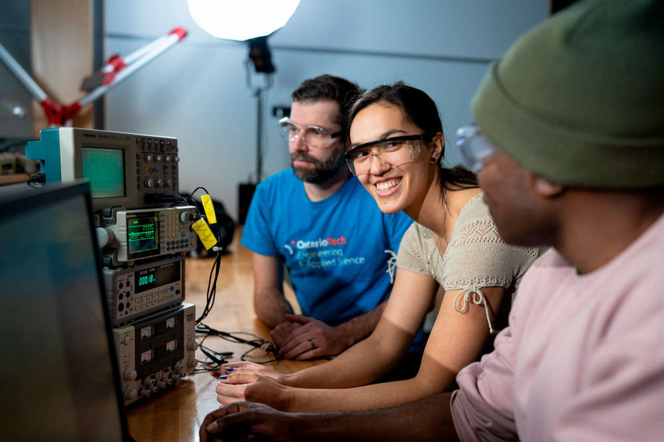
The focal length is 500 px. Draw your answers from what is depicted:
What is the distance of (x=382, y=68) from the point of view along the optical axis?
13.3ft

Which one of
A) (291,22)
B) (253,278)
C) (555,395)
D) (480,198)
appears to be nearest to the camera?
(555,395)

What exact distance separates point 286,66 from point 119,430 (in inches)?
135

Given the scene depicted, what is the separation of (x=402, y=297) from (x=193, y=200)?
23.3 inches

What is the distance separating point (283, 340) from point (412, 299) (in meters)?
0.38

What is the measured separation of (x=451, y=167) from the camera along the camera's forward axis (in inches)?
56.3

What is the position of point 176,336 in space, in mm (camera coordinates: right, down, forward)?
(-359, 268, 1152)

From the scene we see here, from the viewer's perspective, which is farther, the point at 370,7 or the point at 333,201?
the point at 370,7

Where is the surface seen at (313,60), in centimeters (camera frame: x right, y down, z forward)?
(-15, -126, 388)

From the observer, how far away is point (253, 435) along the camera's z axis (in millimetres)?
927

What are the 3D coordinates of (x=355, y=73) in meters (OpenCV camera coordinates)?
(0.19, -1.19, 4.02)

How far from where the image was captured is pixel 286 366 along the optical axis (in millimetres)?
1300

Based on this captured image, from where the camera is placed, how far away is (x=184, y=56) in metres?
3.65

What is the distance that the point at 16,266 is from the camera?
560 mm

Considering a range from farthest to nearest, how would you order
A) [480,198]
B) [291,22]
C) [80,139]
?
[291,22], [480,198], [80,139]

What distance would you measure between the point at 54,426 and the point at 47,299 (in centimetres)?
16

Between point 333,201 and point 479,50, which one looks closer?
point 333,201

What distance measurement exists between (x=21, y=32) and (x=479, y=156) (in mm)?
3548

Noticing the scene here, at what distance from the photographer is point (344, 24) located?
391 centimetres

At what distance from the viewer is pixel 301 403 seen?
41.1 inches

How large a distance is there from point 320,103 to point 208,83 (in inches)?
88.1

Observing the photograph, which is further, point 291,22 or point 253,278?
point 291,22

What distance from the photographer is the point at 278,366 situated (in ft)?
4.25
